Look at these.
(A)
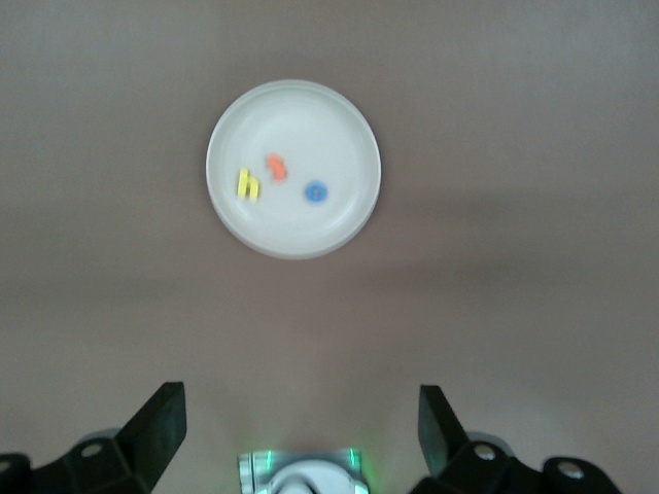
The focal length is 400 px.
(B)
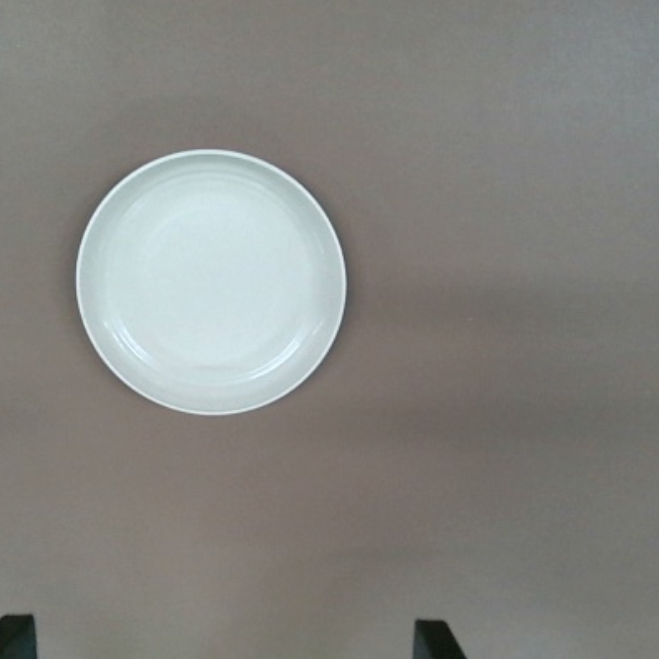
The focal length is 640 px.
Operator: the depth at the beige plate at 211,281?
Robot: 49.1 centimeters.
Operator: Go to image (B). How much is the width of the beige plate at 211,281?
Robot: 19.7 centimeters.
